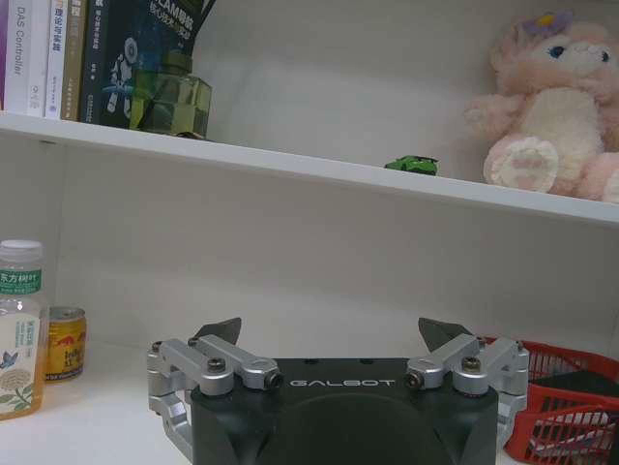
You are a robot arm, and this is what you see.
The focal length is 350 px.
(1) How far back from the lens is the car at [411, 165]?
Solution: Around 0.371 meters.
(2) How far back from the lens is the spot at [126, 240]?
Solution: Around 0.562 meters.
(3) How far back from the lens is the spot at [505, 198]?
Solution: Around 0.352 meters.
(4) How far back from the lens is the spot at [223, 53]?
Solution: Around 0.533 meters.
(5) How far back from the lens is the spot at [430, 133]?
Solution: Around 0.537 meters.
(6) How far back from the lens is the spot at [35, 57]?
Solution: Around 0.378 meters.
